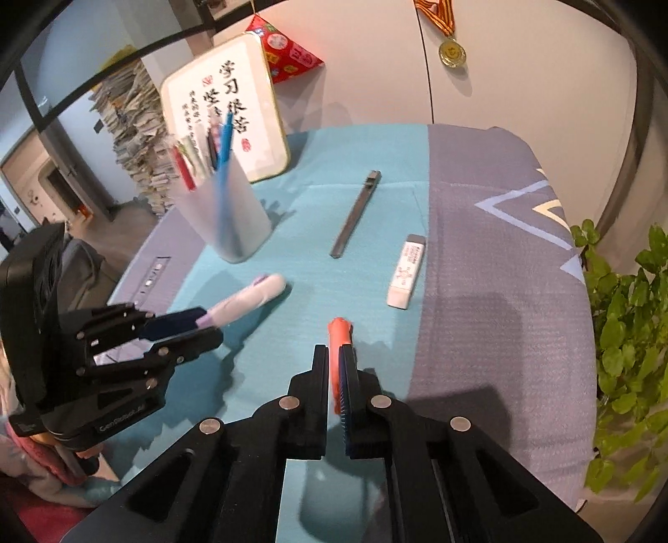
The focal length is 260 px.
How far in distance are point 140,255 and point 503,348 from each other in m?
0.480

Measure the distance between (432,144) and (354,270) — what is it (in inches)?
9.13

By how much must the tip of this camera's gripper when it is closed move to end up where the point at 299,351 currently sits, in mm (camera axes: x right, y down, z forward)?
(-24, 11, 52)

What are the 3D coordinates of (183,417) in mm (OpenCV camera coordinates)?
(-124, 110, 168)

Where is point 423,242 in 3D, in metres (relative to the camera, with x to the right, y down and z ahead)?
(0.075, -0.035, 0.199)

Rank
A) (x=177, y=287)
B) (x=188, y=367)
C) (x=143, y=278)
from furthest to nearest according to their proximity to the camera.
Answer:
(x=143, y=278) > (x=177, y=287) > (x=188, y=367)

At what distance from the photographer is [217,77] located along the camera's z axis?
0.839 feet

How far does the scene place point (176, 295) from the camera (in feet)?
0.834

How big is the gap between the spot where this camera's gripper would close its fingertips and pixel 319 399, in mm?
45

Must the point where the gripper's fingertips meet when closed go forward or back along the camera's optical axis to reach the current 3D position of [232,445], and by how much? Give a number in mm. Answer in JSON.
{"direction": "back", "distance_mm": 69}

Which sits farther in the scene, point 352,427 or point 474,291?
point 474,291

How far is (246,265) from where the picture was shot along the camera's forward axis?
0.249m

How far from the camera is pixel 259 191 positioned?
0.325 meters

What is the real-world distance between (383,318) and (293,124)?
65.2 centimetres

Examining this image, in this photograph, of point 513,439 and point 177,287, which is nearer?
point 513,439

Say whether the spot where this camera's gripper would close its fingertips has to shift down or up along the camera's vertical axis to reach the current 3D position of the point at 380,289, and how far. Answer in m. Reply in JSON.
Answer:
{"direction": "up", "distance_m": 0.034}

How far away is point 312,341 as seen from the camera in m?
0.184

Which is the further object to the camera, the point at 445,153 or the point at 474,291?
the point at 445,153

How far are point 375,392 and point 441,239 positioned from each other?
162 millimetres

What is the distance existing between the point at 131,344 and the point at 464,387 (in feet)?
1.088

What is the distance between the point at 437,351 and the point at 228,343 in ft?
0.536

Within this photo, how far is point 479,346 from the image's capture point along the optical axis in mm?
149

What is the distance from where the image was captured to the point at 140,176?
113.5 cm

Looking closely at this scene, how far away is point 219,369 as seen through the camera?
187mm

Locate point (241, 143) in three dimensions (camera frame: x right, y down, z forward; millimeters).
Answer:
(-129, -203, 311)

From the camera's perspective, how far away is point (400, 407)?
0.244 ft

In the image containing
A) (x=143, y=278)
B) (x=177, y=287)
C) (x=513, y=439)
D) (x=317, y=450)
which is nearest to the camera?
(x=317, y=450)
